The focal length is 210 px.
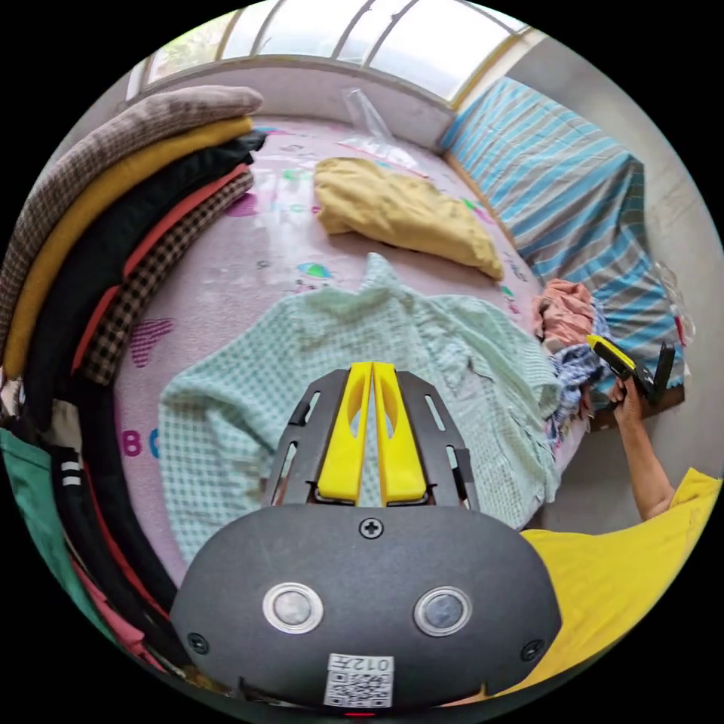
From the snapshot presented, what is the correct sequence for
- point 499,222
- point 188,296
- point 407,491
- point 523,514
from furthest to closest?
point 499,222, point 523,514, point 188,296, point 407,491

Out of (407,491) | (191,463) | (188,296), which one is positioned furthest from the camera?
(188,296)

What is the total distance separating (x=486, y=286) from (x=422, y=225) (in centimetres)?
36.3

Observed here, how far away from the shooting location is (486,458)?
1.460ft

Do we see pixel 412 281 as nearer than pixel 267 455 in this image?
No

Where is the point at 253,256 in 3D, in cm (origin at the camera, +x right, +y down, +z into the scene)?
(-24.8, -25.0, 39.6)

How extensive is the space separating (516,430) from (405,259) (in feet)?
1.895

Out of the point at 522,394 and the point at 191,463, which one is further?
the point at 522,394

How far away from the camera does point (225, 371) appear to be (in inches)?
12.14

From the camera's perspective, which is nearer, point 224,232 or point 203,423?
point 203,423

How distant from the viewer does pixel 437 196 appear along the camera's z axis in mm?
650

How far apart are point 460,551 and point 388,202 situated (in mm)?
683

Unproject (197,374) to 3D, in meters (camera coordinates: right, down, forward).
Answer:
(-0.269, 0.008, 0.282)

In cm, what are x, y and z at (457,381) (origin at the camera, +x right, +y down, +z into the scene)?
(22.2, 3.0, 48.3)

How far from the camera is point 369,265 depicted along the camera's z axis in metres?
0.447

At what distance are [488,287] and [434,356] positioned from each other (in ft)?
1.549

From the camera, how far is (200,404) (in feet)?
0.871

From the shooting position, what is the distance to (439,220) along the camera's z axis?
544mm

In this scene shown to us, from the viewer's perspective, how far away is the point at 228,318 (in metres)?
0.339

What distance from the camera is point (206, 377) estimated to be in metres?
0.287

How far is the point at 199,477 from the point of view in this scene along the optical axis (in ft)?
0.755

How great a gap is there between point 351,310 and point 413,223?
340 millimetres

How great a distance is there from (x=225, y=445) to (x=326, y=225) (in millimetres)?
525
